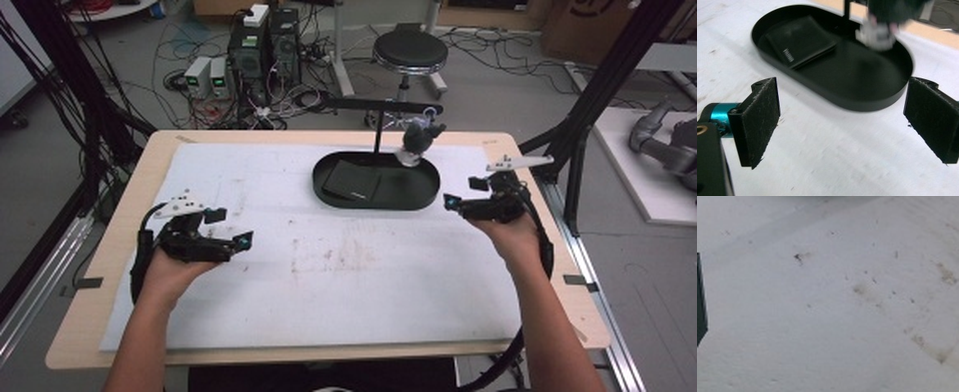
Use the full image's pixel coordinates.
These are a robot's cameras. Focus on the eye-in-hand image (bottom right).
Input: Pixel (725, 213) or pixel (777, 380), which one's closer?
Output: Pixel (777, 380).
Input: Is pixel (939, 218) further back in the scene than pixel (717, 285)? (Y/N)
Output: Y.
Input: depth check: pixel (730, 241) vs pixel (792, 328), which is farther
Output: Pixel (730, 241).
